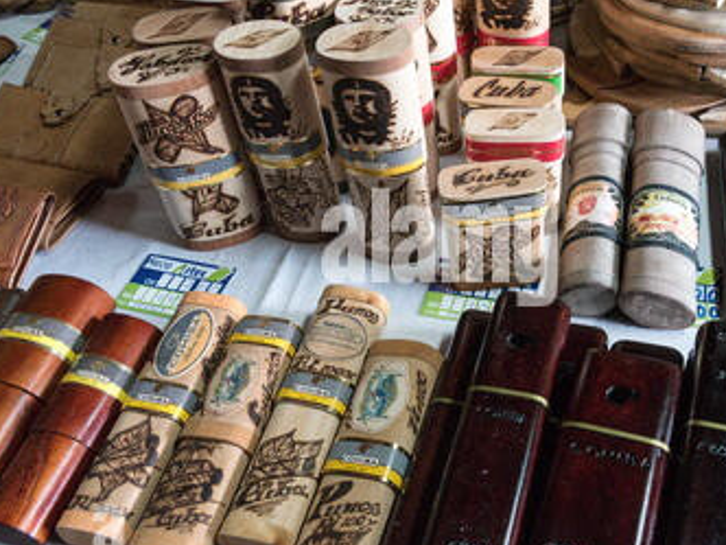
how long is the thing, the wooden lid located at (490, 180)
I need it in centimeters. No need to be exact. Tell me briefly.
Roughly 7 centimetres at its longest.
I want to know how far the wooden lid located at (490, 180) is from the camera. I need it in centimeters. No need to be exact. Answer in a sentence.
The wooden lid located at (490, 180) sits about 66 centimetres away.
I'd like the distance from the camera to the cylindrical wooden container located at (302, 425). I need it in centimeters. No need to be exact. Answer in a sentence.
That's 60 centimetres.
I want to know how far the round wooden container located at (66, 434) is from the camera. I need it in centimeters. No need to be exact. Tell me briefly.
About 60 centimetres.
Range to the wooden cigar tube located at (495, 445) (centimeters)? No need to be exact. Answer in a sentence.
I'd say 56 centimetres.
